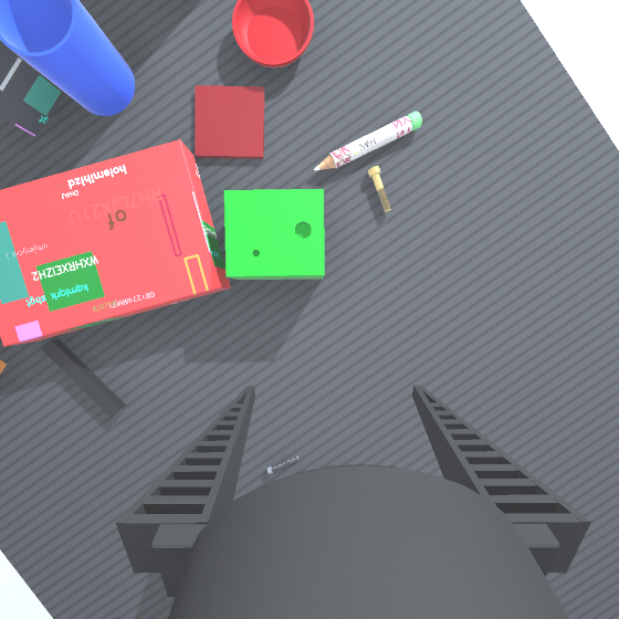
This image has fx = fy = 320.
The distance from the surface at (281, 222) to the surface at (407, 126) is 129 mm.
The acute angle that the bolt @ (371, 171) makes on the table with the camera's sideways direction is 70 degrees.
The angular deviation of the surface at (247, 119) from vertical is 90 degrees.
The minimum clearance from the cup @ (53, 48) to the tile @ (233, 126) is 51 mm.
